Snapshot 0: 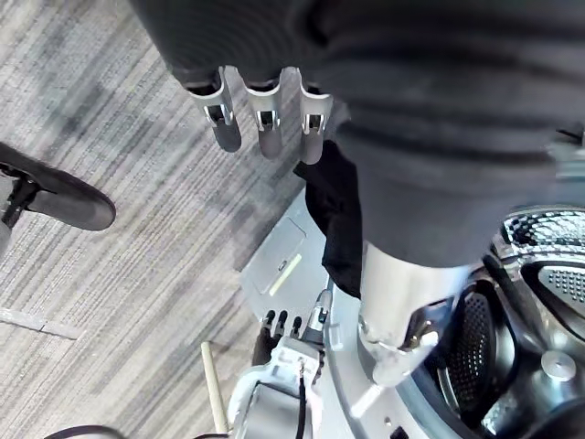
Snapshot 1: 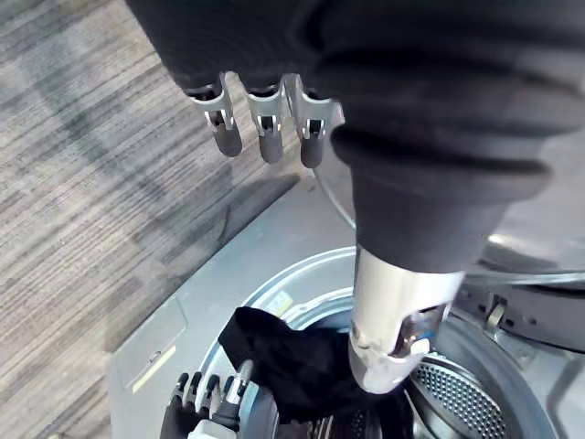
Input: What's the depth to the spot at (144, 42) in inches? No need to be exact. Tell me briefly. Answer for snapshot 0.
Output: I'd estimate 15 in.
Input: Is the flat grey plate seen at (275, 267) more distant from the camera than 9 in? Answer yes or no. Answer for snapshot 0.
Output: yes
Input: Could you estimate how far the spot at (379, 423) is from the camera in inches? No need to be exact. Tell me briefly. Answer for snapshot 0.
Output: Close to 11 in.
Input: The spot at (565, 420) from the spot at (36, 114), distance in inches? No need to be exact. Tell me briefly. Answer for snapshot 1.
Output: Estimated: 26 in.
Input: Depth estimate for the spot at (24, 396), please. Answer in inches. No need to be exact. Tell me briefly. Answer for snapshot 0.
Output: It's about 21 in away.
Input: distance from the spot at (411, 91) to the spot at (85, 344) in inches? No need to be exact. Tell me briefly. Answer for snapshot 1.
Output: 26 in or so.
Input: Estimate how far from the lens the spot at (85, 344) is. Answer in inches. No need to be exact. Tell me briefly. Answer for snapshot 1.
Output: 20 in from the camera.
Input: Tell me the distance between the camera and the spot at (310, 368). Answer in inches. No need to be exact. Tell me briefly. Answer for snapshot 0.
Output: I'd estimate 10 in.
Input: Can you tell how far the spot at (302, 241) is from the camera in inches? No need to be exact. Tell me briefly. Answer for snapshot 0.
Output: The camera is 19 in from the spot at (302, 241).
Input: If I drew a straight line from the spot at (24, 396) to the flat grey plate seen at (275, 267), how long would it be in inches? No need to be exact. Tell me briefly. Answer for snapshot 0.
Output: Roughly 23 in in a straight line.
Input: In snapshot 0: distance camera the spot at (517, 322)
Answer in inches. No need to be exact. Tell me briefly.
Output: It's about 23 in away.
